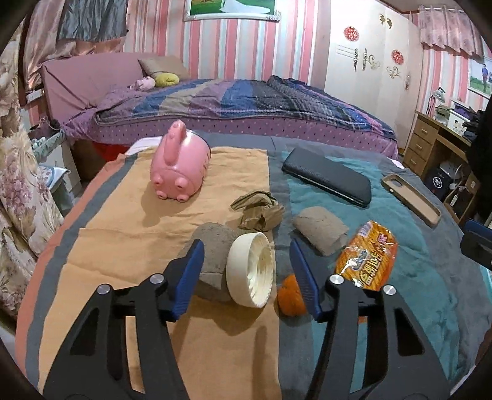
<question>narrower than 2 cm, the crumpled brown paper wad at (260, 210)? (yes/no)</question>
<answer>No.</answer>
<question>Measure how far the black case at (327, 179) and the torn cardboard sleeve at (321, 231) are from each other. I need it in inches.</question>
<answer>4.6 in.</answer>
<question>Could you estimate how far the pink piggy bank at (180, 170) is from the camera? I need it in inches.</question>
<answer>8.1 in.</answer>
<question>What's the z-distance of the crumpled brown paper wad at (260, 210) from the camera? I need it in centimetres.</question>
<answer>19.7 cm.</answer>
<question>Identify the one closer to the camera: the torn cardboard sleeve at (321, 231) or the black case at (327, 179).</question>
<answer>The torn cardboard sleeve.</answer>
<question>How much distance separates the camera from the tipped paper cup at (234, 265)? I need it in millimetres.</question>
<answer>121 mm.</answer>
